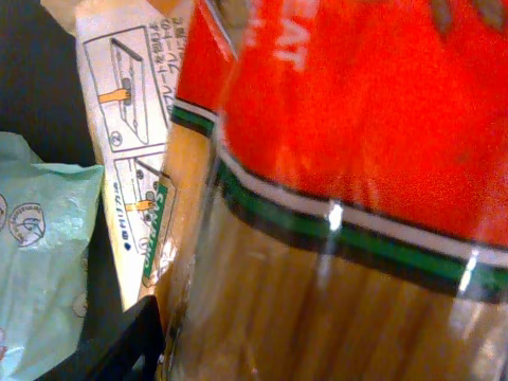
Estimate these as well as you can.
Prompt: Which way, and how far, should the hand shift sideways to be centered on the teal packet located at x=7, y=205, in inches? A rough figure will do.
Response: Around 3 inches to the left.

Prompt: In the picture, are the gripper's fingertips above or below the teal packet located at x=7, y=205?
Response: The gripper's fingertips appear below the teal packet located at x=7, y=205 in the picture.

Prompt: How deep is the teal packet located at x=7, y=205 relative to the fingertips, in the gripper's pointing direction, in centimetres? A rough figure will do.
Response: Approximately 3 centimetres.

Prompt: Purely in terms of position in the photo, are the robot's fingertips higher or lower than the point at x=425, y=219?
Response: The robot's fingertips are lower in the photo.

